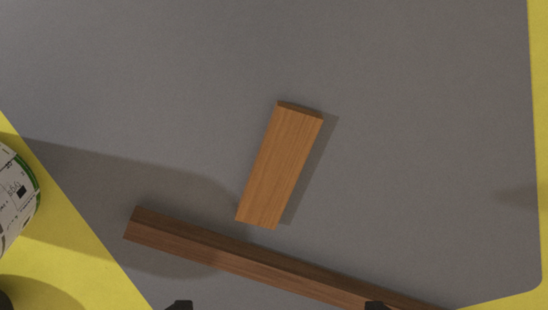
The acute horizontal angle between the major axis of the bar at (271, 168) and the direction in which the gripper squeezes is 71 deg.
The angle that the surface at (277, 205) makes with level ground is 0 deg.
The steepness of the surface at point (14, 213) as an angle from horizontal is 90 deg.
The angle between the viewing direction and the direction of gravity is 30 deg.
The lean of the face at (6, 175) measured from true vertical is 0 deg.
